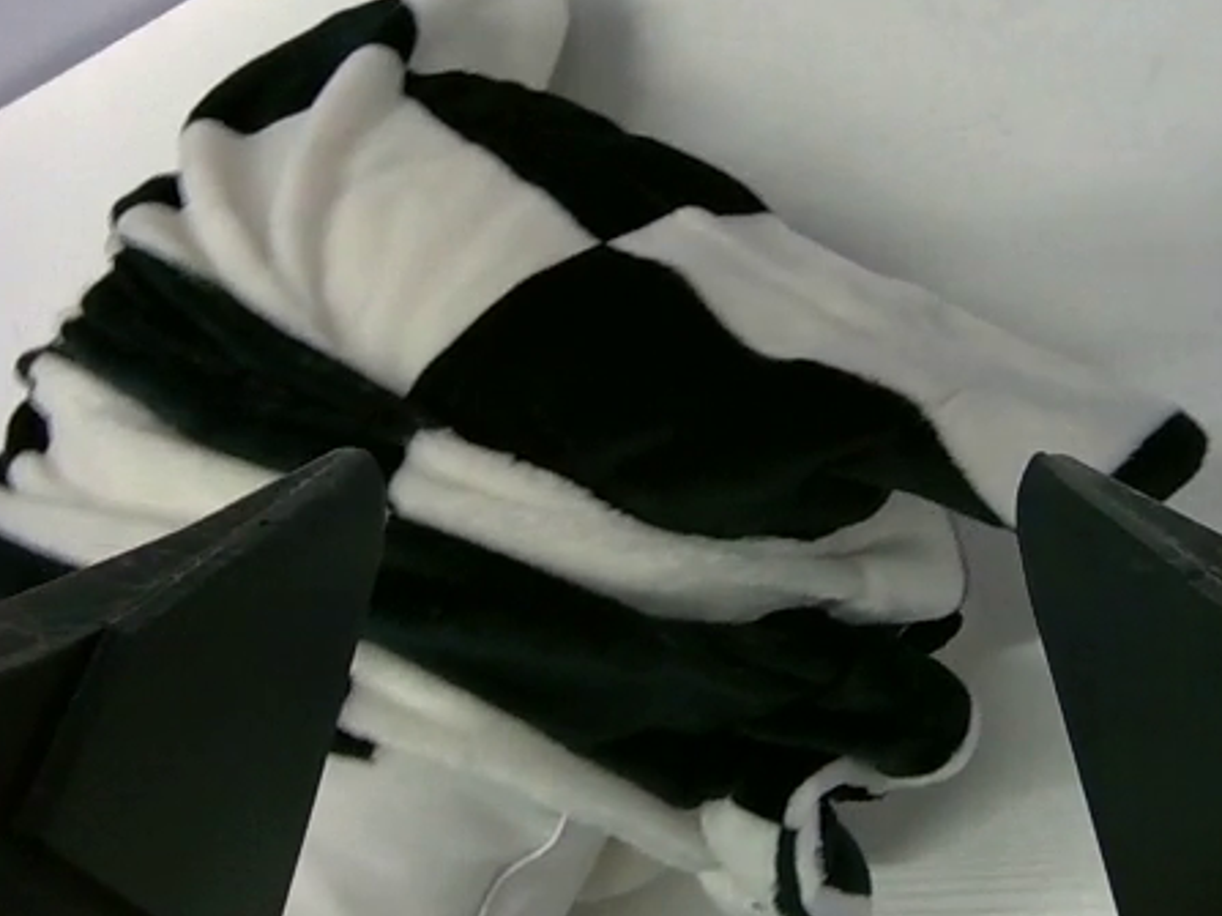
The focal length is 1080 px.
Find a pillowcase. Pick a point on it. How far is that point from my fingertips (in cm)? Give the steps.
Where the fingertips would meet: at (676, 467), depth ≈ 14.9 cm
Pillowcase: at (572, 384), depth ≈ 27.0 cm
Ahead = object depth - fingertip depth = 27.0 - 14.9 = 12.1 cm
Right of the fingertips ≈ -2.8 cm
Down from the fingertips ≈ -0.6 cm
Straight-line distance = √(ahead² + right² + down²) = √(12.1² + (-2.8)² + (-0.6)²) = 12.4 cm
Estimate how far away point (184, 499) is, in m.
0.288
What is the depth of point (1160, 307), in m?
0.349
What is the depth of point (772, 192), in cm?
42.4
